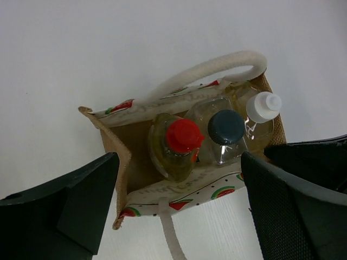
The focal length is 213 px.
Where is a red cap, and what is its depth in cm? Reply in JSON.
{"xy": [183, 134], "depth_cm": 17.6}
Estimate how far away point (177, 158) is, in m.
0.214
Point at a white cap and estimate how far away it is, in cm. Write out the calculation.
Location: (264, 107)
Endpoints: (247, 115), (280, 99)
Size in pixels = √((280 - 247)² + (115 - 99)²) = 37 px
Physical size ≈ 3.7 cm
Depth = focal length × physical size / size in pixels = 213 × 3.7 / 37 = 21.3 cm
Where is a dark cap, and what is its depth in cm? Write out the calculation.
Location: (226, 127)
Endpoints: (208, 131), (244, 124)
Size in pixels = √((244 - 208)² + (131 - 124)²) = 37 px
Physical size ≈ 3.6 cm
Depth = focal length × physical size / size in pixels = 213 × 3.6 / 37 = 20.7 cm
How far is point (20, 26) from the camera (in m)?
0.372
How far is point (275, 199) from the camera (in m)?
0.095
